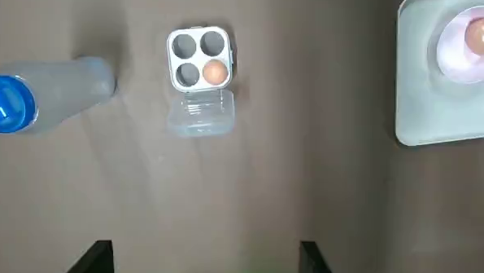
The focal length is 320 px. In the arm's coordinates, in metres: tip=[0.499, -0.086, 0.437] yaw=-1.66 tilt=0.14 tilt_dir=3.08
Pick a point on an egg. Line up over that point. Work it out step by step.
Egg: pixel (215, 74)
Spot straight below the gripper: (222, 120)
Offset right in the picture ≈ -0.012 m
Offset up in the picture ≈ 0.061 m
Picture right, in the arm's axes = (cos(yaw), sin(yaw)) = (cos(-1.66), sin(-1.66)) = (-0.089, -0.996)
Picture up, in the arm's axes = (-sin(yaw), cos(yaw)) = (0.996, -0.089)
Move = offset right * picture right + offset up * picture up = -0.012 * (-0.089, -0.996) + 0.061 * (0.996, -0.089) = (0.062, 0.007) m
Target = tip + move = (0.499, -0.086) + (0.062, 0.007) = (0.561, -0.079) m
Distance to move = sqrt(0.062^2 + 0.007^2) = 0.062 m
Lined up before moving (within 0.02 m)? 0.062 >= 0.02, so no
